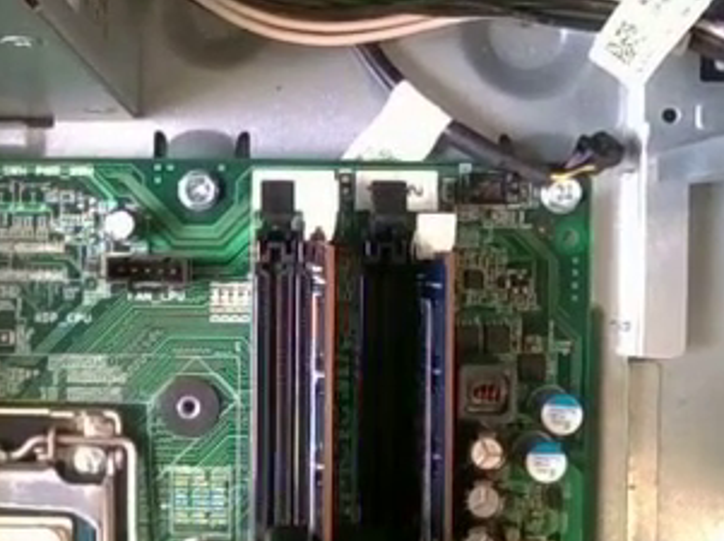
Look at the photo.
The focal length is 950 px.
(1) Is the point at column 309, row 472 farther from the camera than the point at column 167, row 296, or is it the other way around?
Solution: It would be the point at column 167, row 296.
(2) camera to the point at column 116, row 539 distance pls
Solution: 7.2 in from the camera.
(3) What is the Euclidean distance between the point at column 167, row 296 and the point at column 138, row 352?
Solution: Around 0.5 in.
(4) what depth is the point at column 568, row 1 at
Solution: Around 7.6 in.
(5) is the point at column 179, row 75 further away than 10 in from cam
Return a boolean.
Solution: False
